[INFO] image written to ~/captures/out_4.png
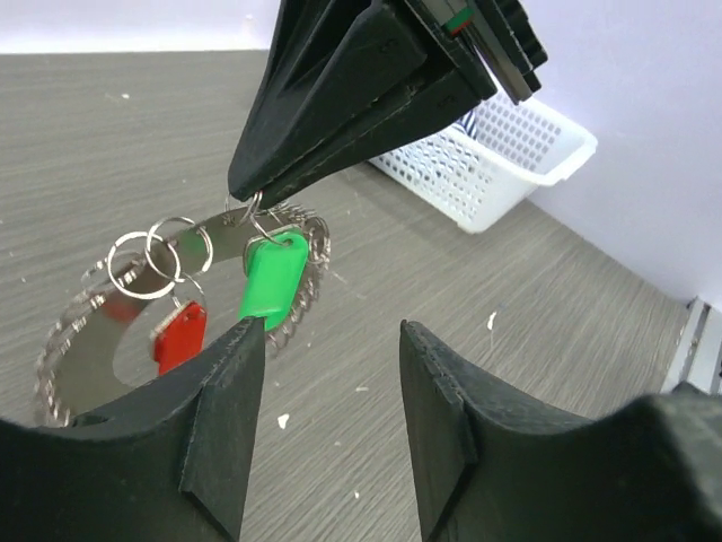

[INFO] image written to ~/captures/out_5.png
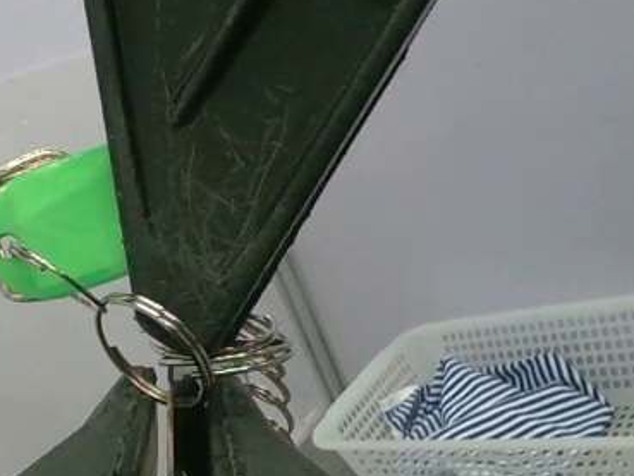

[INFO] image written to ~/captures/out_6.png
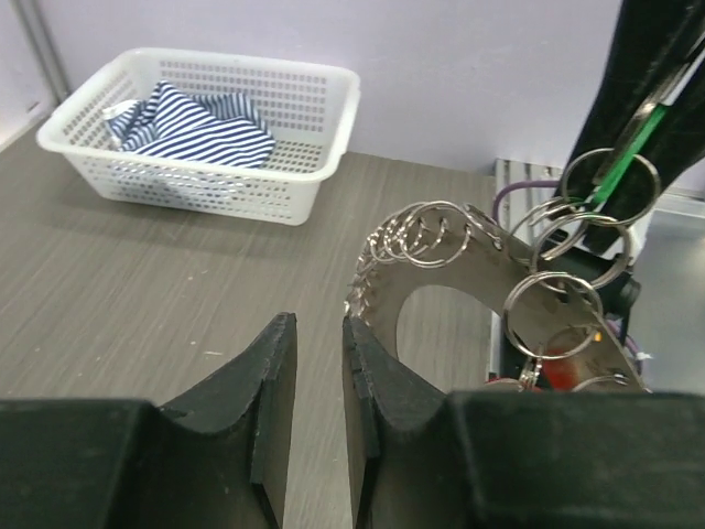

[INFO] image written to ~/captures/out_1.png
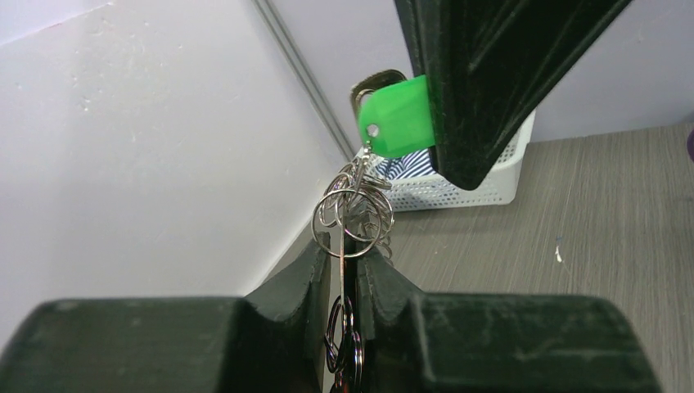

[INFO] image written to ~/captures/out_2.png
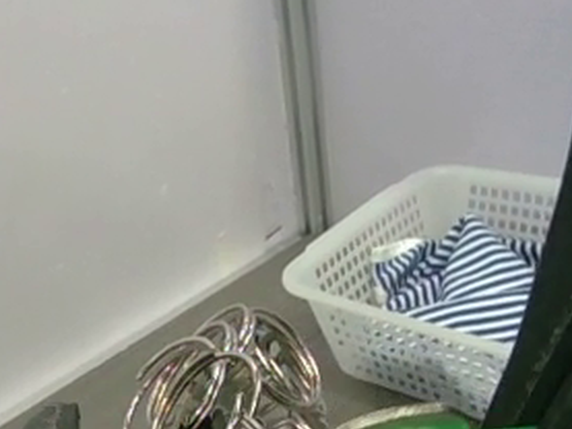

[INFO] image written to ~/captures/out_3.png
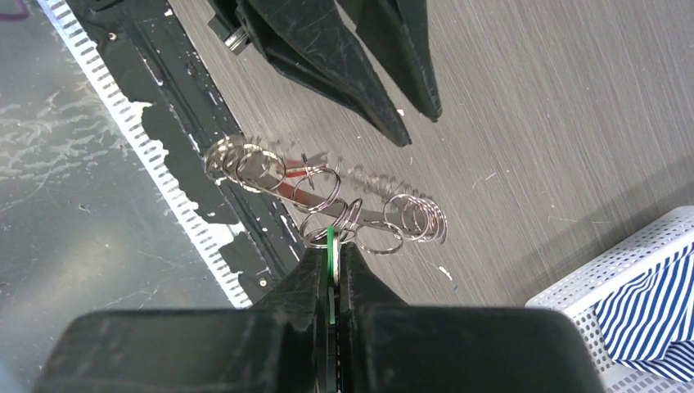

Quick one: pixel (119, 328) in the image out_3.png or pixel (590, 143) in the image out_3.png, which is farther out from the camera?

Pixel (590, 143) in the image out_3.png sits farther back.

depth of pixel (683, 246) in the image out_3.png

I'd estimate 41.1 cm.

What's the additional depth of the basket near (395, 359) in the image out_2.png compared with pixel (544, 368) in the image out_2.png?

That's about 59.1 cm.

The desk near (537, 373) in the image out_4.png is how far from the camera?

Somewhere near 42.6 cm.

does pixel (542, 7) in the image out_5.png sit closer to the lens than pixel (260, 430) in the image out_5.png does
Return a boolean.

false

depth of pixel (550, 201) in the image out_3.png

Roughly 49.9 cm from the viewpoint.

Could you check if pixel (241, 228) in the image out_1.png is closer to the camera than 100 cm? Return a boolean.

true

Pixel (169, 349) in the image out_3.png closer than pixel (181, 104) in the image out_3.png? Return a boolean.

true

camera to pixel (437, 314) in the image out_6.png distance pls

Approximately 51.8 cm.

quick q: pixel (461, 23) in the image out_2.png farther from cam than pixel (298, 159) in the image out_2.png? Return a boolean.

false

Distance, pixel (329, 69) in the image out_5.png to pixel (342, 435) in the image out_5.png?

Approximately 70.5 cm.

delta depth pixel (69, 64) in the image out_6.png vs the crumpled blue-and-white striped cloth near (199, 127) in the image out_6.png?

It's 11.6 cm farther away.

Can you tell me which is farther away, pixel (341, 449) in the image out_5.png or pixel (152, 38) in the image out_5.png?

Pixel (341, 449) in the image out_5.png, by depth.

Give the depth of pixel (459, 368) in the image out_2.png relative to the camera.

The camera is 67.0 cm from pixel (459, 368) in the image out_2.png.

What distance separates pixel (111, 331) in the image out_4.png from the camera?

15.9 cm or so.

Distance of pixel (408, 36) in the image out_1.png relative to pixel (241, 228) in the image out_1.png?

About 72.5 cm apart.

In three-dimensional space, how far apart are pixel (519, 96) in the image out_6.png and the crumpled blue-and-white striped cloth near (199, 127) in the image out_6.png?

Approximately 43.2 cm.

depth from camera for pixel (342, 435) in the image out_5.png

Its depth is about 78.0 cm.

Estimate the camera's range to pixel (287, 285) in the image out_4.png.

Estimated at 18.2 cm.

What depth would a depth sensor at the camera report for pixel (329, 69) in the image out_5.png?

It's 11.6 cm away.

